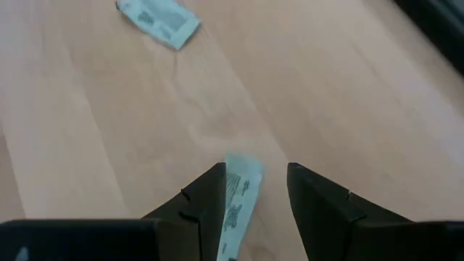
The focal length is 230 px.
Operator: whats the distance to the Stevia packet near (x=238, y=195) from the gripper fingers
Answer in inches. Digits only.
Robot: 1.2
